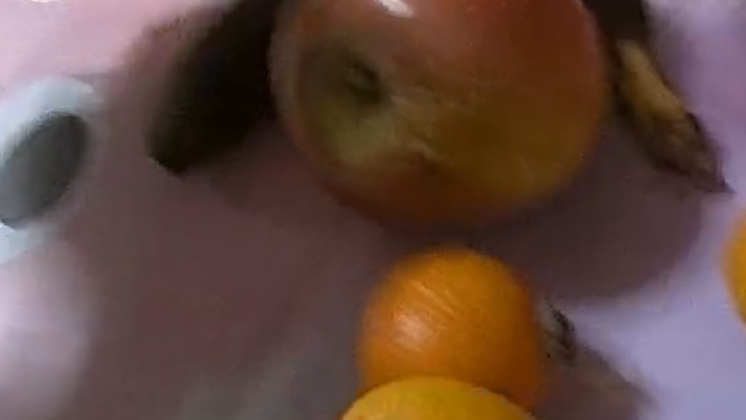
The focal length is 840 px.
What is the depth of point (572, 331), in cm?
18.0
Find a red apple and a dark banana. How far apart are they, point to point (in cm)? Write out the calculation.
Red apple: pixel (440, 77), depth ~ 15.3 cm
Dark banana: pixel (211, 107), depth ~ 21.0 cm
Offset across the image ~ 6.0 cm
Depth offset = 21.0 - 15.3 = 5.7 cm
Total distance = sqrt(offset across the image**2 + depth offset**2) = sqrt(6.0**2 + 5.7**2) = 8.3 cm
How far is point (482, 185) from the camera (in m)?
0.16
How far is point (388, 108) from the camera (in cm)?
15.9
